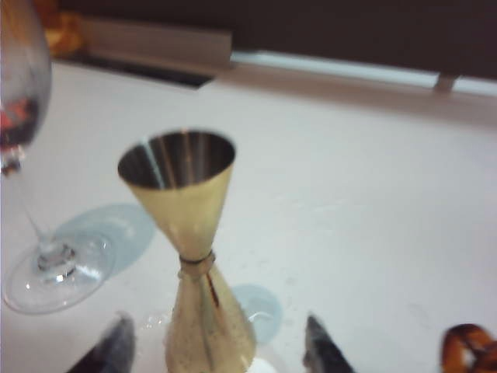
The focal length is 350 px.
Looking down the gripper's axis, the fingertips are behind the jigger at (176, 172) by 0.061 meters.
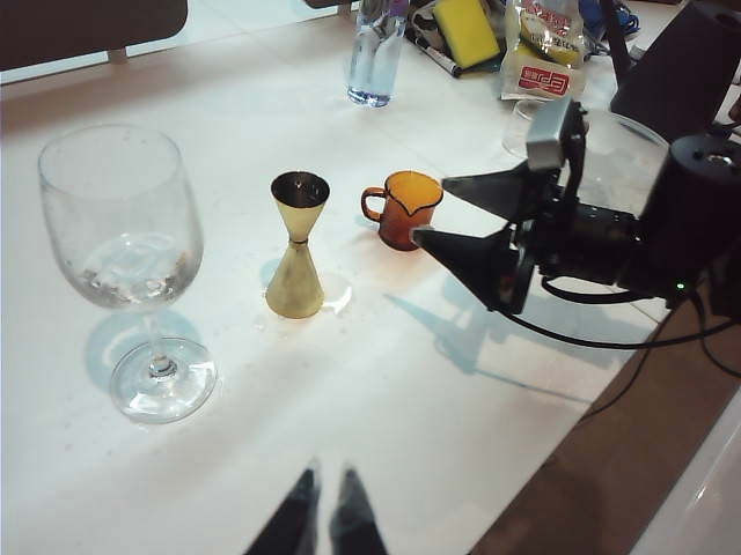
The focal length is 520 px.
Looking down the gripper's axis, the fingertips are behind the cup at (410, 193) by 0.428 meters.
